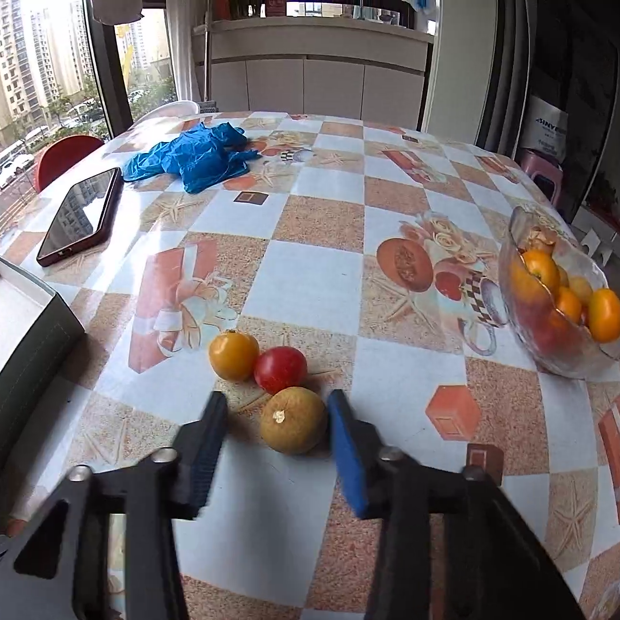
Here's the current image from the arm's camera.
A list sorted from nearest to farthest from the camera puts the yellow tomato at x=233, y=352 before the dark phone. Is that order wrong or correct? correct
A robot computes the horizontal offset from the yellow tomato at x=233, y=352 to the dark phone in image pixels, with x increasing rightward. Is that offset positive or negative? negative
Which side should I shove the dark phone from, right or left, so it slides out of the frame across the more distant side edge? left
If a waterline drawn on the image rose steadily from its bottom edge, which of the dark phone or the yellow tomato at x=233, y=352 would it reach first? the yellow tomato
